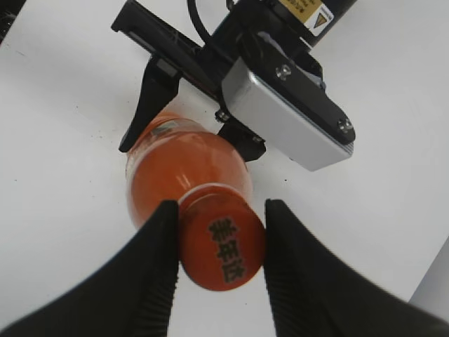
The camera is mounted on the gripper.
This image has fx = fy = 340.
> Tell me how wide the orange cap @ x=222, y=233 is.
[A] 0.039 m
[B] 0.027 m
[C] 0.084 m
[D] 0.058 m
[B] 0.027 m
